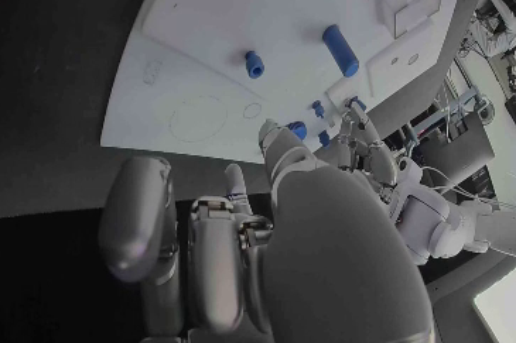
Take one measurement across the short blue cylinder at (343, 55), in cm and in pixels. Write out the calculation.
Actual span ≈ 3.9 cm
Edge pixels: (328, 28), (354, 74)
Span in the image = √((354 - 328)² + (74 - 28)²) = 53 px
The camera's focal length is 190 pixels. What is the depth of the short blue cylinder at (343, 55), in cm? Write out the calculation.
Distance = focal length · actual span / span in the image = 190 · 3.9 / 53 = 14.0 cm
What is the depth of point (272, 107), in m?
0.223
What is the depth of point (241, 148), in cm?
27.0
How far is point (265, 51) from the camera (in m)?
0.132
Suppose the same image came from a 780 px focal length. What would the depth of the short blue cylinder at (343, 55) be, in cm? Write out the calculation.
Distance = focal length · actual span / span in the image = 780 · 3.9 / 53 = 57.4 cm
